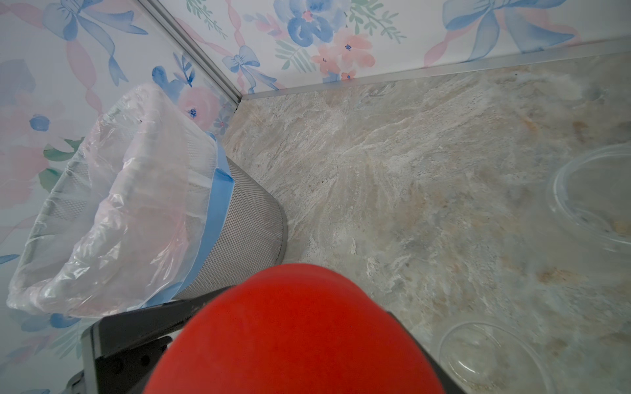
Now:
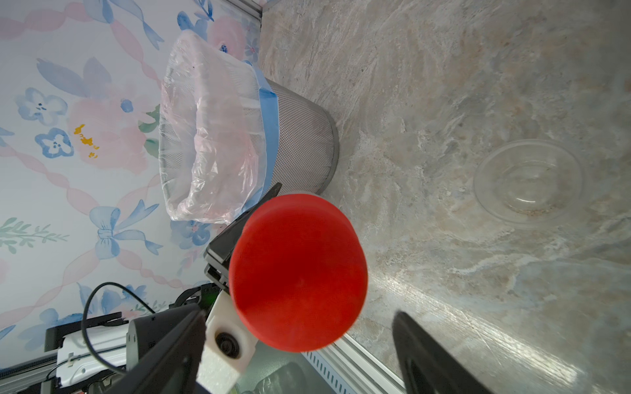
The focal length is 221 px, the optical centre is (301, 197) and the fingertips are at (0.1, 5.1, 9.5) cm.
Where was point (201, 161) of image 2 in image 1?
[96, 237]
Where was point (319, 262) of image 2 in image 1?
out of view
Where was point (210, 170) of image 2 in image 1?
[106, 253]
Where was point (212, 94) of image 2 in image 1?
[152, 158]
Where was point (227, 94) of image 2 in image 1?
[174, 163]
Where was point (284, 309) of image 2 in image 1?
out of view
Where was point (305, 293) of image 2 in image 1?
out of view
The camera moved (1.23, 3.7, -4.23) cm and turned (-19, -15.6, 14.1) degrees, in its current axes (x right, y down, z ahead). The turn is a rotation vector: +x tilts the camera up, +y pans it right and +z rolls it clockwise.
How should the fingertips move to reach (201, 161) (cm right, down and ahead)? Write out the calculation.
Same point in image 1: (96, 237)
Lens distortion: small, but non-square pixels can throw off triangulation
Depth ≈ 26.4 cm
Right of the camera ≈ -11.9 cm
Down from the camera ≈ -4.0 cm
From the fingertips = (right, down, depth) − fingertips = (-11.9, -4.0, 26.4) − (0.1, 5.1, 9.5) = (-12.0, -9.1, 16.9) cm
Between the fingers? no
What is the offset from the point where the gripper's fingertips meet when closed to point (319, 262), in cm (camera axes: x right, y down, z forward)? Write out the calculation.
Same point in image 1: out of view, so can't triangulate
Depth ≈ 9.5 cm
Right of the camera ≈ 0.8 cm
Down from the camera ≈ 2.6 cm
From the fingertips = (right, down, depth) − fingertips = (0.8, 2.6, 9.5) − (0.1, 5.1, 9.5) = (0.7, -2.5, 0.0) cm
Between the fingers? no
